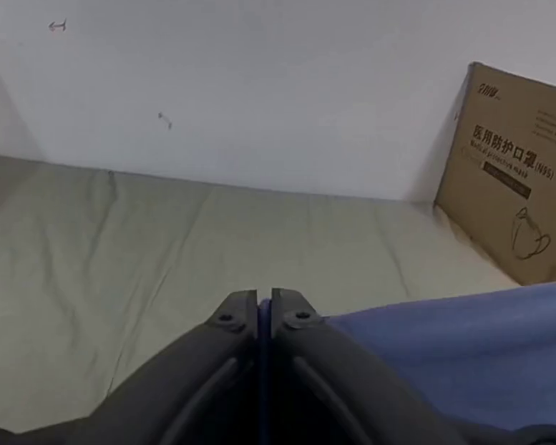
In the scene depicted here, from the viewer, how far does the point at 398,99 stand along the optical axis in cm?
117.7

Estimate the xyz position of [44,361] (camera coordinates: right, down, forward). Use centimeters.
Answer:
(-32.2, 21.4, 50.4)

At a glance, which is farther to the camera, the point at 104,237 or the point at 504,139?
the point at 504,139

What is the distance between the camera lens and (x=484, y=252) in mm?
1081

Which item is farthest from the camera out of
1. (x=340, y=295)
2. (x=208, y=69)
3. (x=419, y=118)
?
(x=419, y=118)

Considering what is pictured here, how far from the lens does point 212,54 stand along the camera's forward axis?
3.321ft

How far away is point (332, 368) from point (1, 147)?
127.1cm

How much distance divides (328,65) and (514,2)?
2.338ft

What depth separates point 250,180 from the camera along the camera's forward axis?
3.978 feet

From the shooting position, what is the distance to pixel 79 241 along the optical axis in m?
0.778

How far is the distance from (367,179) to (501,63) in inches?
24.58

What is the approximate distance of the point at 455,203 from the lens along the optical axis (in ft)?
4.157

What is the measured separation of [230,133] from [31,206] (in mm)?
577

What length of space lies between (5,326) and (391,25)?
1.177m

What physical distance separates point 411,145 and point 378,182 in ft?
0.531

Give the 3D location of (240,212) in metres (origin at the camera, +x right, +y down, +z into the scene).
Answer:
(-0.095, -0.026, 1.047)

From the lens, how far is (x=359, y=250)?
38.71 inches

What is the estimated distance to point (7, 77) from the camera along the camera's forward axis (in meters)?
0.926

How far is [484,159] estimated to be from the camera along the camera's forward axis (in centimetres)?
113.4

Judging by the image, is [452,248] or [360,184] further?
[360,184]

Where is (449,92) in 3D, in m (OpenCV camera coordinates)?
(0.564, -0.398, 1.199)

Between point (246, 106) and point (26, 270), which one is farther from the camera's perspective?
point (246, 106)

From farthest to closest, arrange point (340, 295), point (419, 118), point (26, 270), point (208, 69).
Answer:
point (419, 118)
point (208, 69)
point (340, 295)
point (26, 270)
